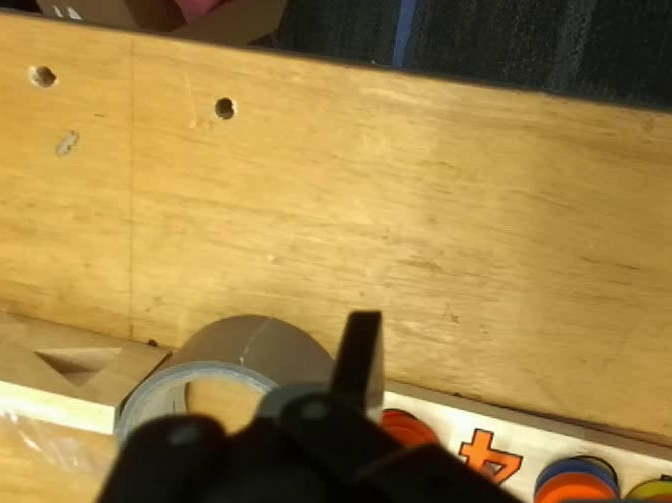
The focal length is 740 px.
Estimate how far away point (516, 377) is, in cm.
33.6
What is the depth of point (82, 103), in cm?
31.9
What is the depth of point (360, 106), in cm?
30.7
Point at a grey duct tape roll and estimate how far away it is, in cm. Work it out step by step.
Pixel: (254, 351)
Edges: (133, 392), (314, 340)
Apparent size = sqrt((314 - 133)^2 + (392 - 340)^2) = 188 px
Physical size: about 7.7 cm
Depth = focal length * physical size / apparent size = 740 * 7.7 / 188 = 30.3 cm
